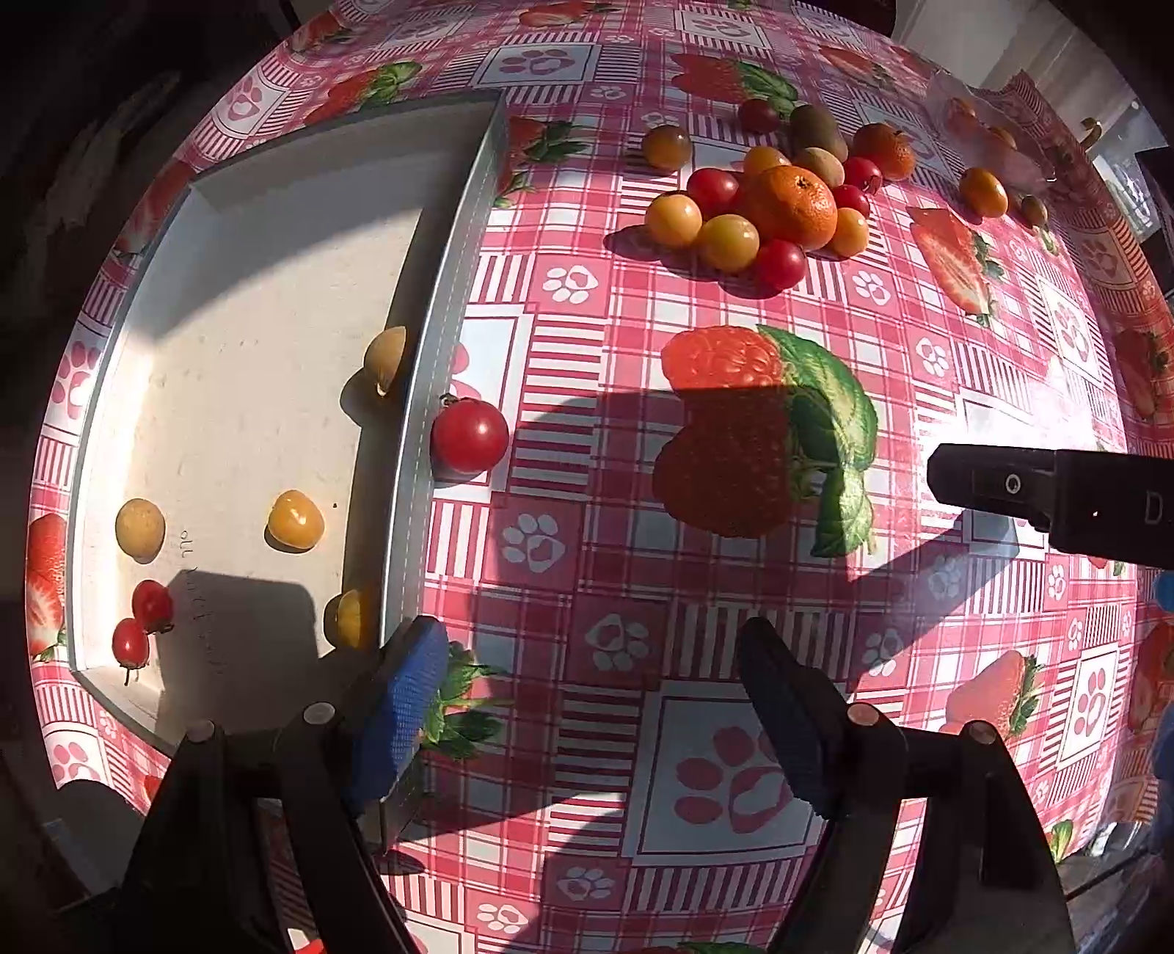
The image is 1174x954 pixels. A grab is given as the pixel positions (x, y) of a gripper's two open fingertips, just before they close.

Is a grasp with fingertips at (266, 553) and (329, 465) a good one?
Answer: Yes

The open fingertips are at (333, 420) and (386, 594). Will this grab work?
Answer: No

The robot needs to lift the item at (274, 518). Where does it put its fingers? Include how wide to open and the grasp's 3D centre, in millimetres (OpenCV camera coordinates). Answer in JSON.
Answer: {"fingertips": [[299, 578], [316, 465]], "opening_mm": 41, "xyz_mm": [-100, 7, 138]}

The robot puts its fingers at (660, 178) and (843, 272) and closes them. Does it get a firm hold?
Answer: Yes

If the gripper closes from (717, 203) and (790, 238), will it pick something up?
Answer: No

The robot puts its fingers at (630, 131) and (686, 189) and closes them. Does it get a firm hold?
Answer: No

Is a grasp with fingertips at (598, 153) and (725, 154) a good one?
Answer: Yes

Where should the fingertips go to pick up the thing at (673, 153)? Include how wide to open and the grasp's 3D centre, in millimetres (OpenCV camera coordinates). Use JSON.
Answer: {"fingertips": [[616, 148], [713, 165]], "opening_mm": 46, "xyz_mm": [35, -159, 163]}

